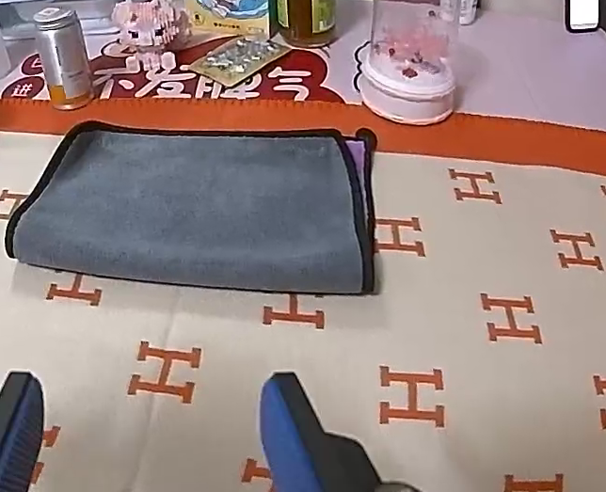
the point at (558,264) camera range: 47 cm
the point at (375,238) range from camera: 49 cm
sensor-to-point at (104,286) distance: 44 cm
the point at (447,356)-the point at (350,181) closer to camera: the point at (447,356)
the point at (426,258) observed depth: 47 cm
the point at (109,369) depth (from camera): 39 cm
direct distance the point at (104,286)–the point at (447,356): 27 cm
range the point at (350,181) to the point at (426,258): 10 cm
